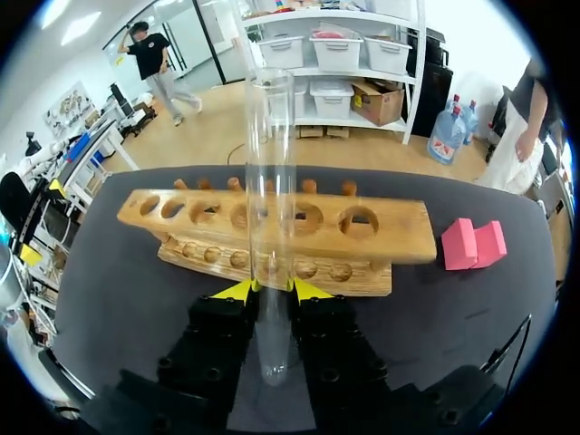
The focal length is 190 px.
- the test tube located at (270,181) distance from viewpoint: 9 centimeters
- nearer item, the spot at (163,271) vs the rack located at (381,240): the rack located at (381,240)
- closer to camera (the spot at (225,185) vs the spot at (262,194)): the spot at (262,194)
